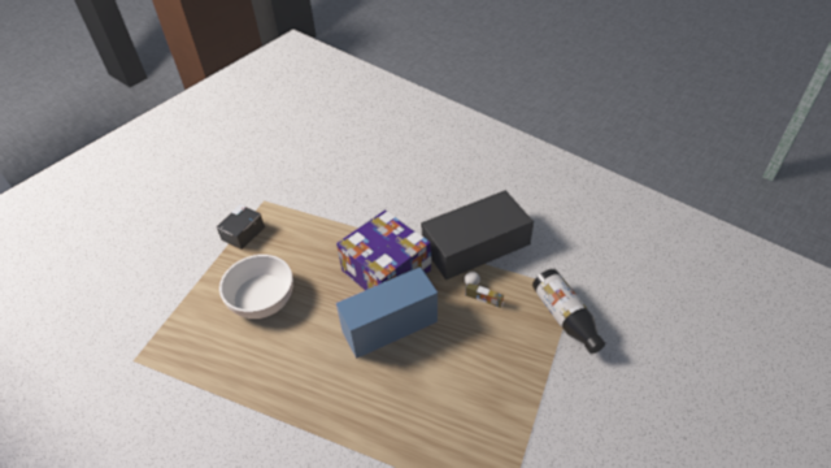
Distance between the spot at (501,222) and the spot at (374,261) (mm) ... 238
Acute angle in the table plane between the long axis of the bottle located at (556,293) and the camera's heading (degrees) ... 22
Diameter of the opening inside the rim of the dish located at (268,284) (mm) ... 115
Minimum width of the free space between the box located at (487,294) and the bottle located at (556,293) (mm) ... 52
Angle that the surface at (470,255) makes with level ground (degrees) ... 89
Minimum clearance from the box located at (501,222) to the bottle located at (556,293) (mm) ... 93
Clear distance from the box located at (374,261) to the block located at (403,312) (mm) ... 10
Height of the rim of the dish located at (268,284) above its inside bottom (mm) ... 38
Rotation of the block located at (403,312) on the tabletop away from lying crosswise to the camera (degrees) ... 27
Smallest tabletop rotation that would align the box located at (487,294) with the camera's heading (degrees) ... 62
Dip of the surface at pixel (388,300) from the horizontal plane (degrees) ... 0
